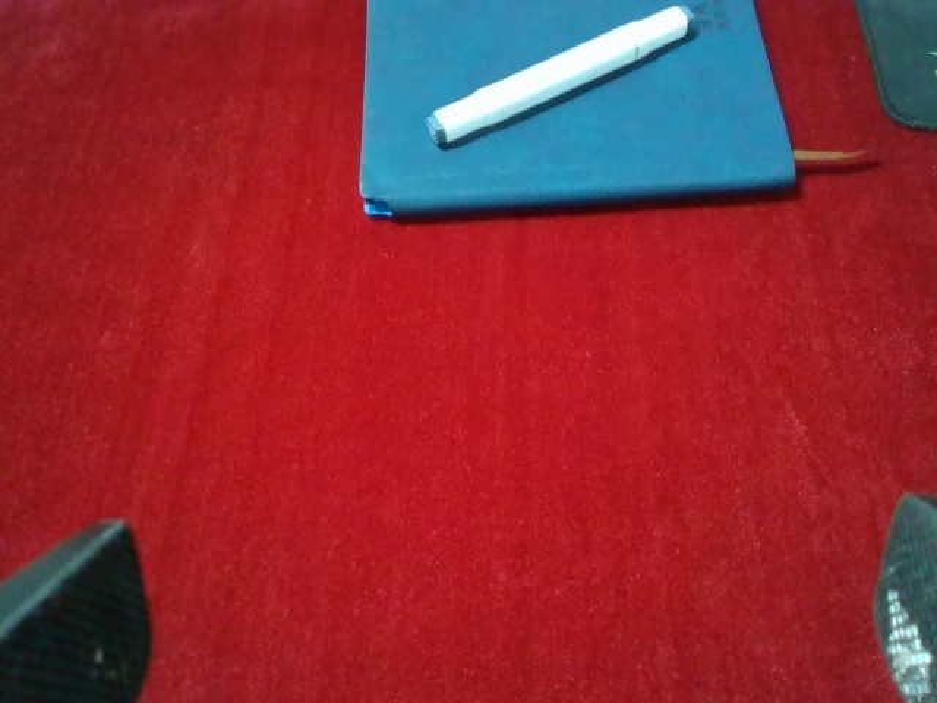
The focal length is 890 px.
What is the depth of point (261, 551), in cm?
36.1
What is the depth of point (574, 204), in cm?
43.5
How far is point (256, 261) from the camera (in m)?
0.437
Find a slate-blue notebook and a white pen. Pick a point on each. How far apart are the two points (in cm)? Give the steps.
Slate-blue notebook: at (688, 123), depth ~ 44.4 cm
White pen: at (630, 43), depth ~ 45.6 cm
Difference across the image ~ 5.1 cm
Depth difference = 45.6 - 44.4 = 1.2 cm
Straight-line distance = sqrt(difference across the image**2 + depth difference**2) = sqrt(5.1**2 + 1.2**2) = 5.2 cm
